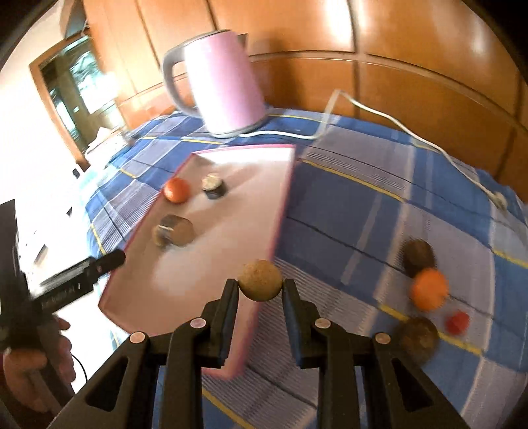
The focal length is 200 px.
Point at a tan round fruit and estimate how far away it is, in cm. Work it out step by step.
Location: (259, 279)
Endpoints: (251, 299), (270, 262)
Size in the image = sqrt((270 - 251)^2 + (299 - 262)^2) = 42 px
Real size: about 2.5 cm
Depth = focal length * real size / size in the image = 200 * 2.5 / 42 = 11.9 cm
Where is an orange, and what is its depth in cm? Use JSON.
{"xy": [177, 189], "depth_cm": 27.3}
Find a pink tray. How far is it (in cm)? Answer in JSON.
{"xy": [160, 289], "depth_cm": 20.7}
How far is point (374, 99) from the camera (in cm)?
31.9
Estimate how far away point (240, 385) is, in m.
0.135
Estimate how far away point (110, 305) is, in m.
0.191
